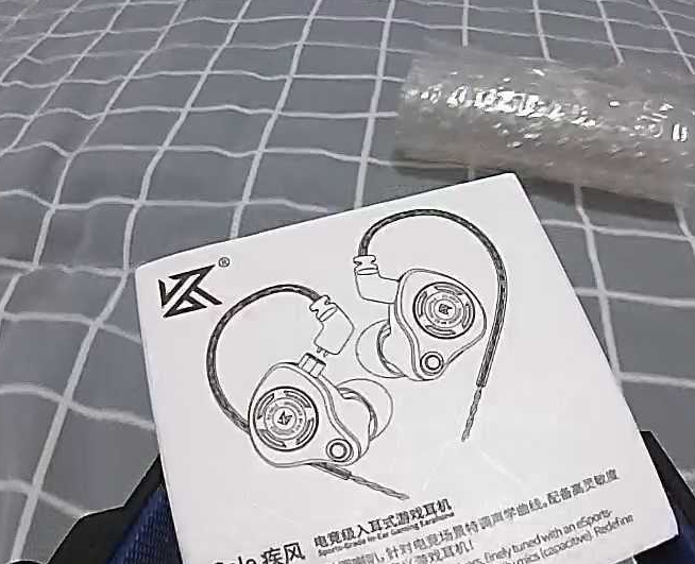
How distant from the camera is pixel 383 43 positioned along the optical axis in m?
0.379

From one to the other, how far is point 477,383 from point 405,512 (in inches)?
0.86

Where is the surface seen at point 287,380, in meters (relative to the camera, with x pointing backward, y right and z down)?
(-0.096, -0.009, 0.015)

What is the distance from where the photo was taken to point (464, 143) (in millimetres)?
287

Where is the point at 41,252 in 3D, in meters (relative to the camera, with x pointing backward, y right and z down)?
(-0.270, -0.137, -0.013)

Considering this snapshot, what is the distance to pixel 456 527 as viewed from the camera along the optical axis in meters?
0.083

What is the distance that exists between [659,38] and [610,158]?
0.191 m

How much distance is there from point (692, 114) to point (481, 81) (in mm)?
102

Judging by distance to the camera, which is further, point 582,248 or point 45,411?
point 582,248

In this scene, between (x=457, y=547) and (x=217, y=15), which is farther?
(x=217, y=15)

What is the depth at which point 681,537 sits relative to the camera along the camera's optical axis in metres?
0.078

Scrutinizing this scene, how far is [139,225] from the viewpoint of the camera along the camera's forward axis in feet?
0.903

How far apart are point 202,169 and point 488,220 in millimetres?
214

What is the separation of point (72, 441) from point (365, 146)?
0.187 m

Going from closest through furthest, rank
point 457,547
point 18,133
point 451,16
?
1. point 457,547
2. point 18,133
3. point 451,16

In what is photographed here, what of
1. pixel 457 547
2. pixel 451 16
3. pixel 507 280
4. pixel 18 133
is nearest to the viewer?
pixel 457 547

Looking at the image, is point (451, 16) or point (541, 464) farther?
point (451, 16)

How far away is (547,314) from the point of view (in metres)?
0.098

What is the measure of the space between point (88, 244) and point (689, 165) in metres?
0.268

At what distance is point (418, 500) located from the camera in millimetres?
85

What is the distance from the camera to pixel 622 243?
26.1 cm

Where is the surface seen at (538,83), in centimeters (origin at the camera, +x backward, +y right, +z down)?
(-28.1, 8.6, -9.1)

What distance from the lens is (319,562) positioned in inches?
3.22
